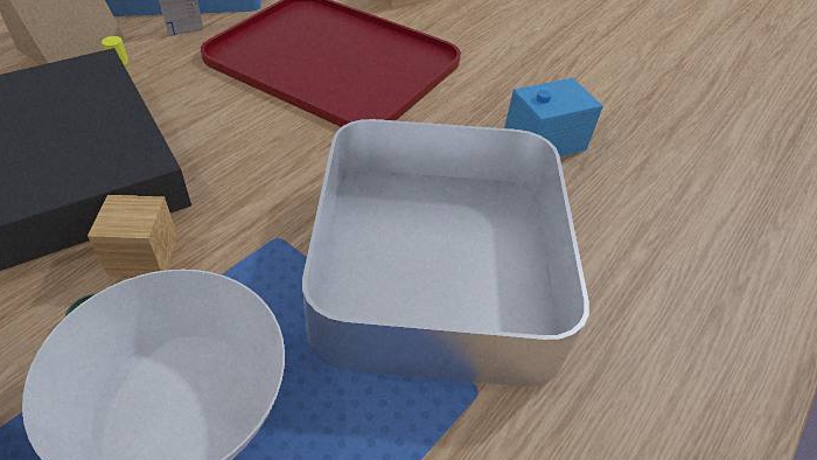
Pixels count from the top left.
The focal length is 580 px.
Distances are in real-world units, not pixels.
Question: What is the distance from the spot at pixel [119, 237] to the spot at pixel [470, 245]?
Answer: 0.265m

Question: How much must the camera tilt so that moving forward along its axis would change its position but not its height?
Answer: 46 deg

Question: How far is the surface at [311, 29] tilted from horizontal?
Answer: 0 deg

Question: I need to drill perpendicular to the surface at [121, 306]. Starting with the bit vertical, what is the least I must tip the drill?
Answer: 69 deg

